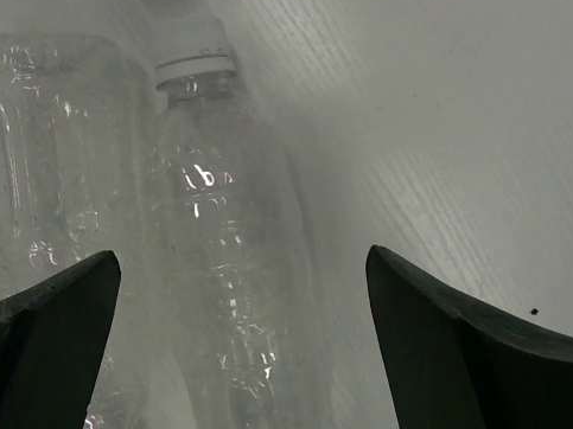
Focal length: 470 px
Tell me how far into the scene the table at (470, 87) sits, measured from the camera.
Its depth is about 212 mm.
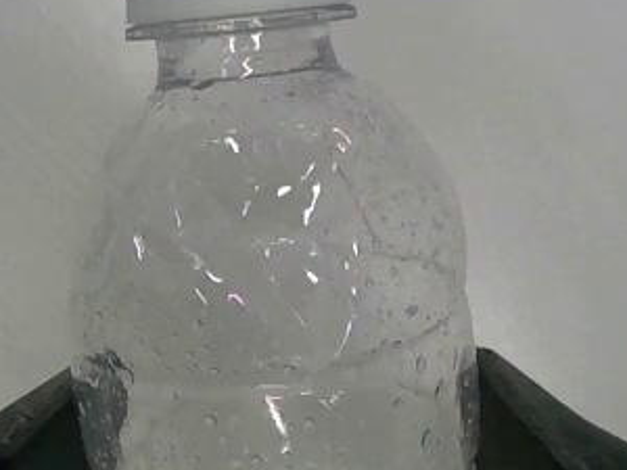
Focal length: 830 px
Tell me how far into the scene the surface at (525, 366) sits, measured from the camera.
Its depth is about 282 mm.
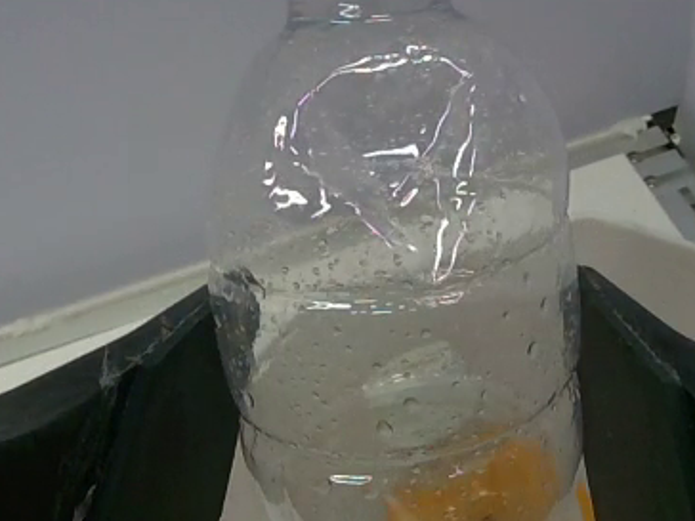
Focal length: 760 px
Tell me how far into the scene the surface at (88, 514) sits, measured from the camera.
Its depth is about 86 mm.
